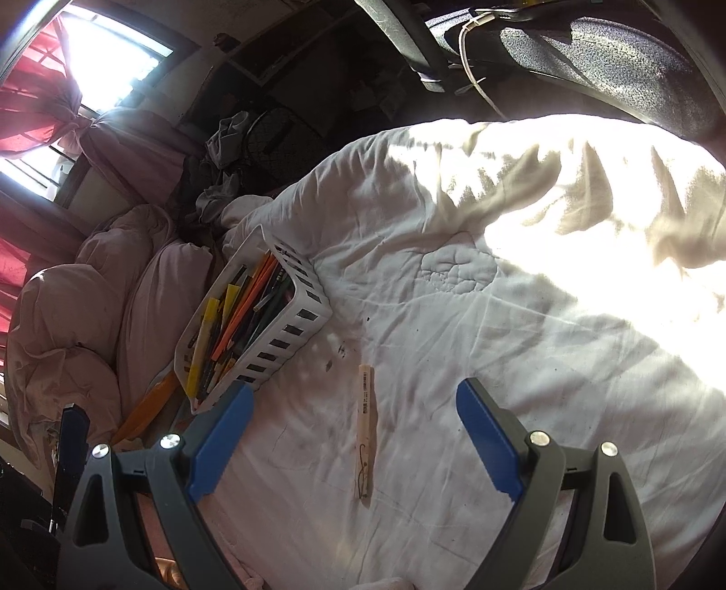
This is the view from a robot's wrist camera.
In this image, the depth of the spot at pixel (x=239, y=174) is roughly sixty centimetres.
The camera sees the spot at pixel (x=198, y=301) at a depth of forty-six centimetres.
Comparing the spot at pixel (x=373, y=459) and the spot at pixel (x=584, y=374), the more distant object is the spot at pixel (x=373, y=459).
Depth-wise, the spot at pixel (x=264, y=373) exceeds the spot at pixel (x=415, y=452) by fifteen centimetres.
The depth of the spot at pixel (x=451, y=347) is eighteen centimetres.
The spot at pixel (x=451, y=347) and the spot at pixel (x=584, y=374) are nine centimetres apart.
